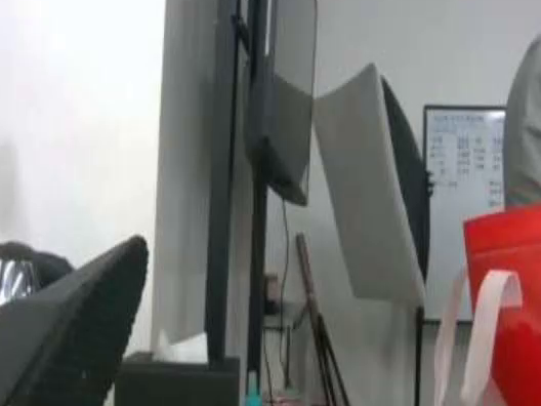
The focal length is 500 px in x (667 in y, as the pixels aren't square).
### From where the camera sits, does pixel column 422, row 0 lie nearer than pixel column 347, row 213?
no

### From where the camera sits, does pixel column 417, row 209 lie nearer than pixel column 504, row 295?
no

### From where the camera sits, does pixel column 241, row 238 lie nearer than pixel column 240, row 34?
no

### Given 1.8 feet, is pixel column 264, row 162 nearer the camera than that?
no

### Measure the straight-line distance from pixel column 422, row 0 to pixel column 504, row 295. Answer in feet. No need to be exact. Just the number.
10

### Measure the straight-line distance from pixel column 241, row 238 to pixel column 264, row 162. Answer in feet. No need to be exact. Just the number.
2

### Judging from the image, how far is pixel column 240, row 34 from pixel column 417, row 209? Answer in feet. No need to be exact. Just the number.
3

